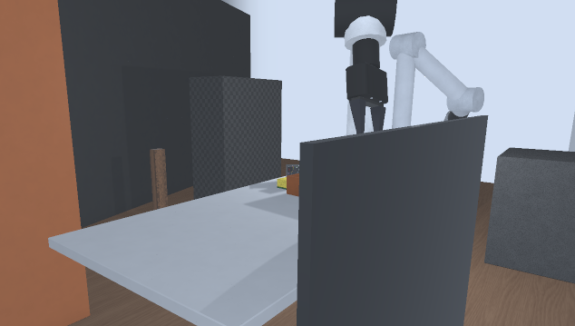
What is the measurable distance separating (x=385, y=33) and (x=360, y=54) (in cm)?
6.9

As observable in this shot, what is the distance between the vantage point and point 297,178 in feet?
4.89

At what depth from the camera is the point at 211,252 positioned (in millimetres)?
927

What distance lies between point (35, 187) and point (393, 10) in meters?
1.68

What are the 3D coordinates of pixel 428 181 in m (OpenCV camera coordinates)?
(0.337, 0.044, 0.911)

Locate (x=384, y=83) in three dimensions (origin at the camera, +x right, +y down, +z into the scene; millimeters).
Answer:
(192, -157, 758)

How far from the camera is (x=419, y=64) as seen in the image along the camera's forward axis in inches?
50.88

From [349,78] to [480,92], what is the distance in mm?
766

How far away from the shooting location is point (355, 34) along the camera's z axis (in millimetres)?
733

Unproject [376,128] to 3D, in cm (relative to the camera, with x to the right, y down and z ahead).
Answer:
(17.8, -6.8, 76.3)

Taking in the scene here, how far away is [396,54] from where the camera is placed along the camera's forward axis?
1.31 m

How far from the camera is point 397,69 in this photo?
1.31 metres

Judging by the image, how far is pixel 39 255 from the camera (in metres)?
1.70

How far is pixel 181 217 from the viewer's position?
3.960 feet

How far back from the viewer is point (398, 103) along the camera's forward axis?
1.32 m
